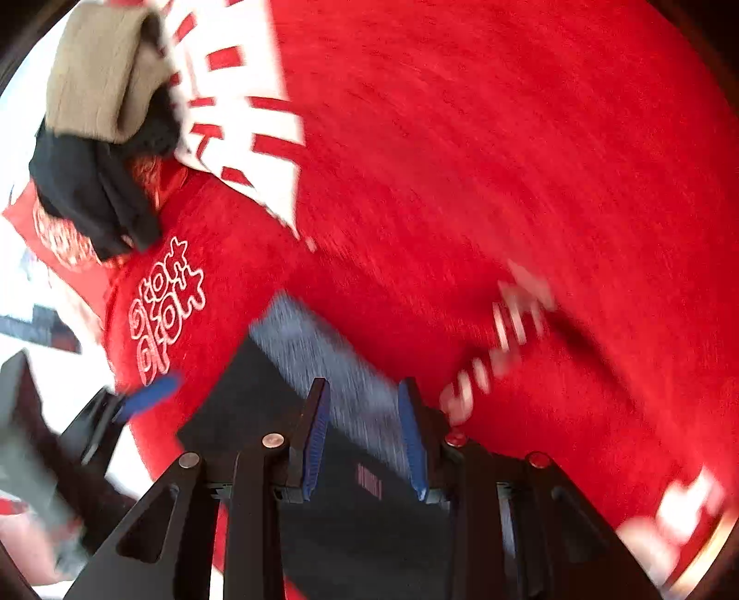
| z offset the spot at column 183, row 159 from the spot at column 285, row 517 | 15.5cm |
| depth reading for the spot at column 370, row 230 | 22.0cm |
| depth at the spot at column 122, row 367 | 35.4cm |
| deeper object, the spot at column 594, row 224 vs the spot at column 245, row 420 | the spot at column 245, row 420 |
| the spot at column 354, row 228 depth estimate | 22.6cm |
